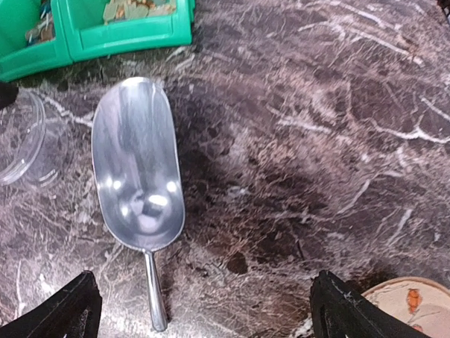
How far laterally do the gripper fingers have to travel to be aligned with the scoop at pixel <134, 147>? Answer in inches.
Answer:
1.8 inches to the left
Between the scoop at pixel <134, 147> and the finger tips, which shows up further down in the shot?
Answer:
the finger tips
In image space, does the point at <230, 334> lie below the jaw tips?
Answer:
yes
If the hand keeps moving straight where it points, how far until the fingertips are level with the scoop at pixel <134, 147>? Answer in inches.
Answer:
3.5 inches
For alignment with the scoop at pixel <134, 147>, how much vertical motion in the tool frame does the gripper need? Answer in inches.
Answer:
1.0 inches up
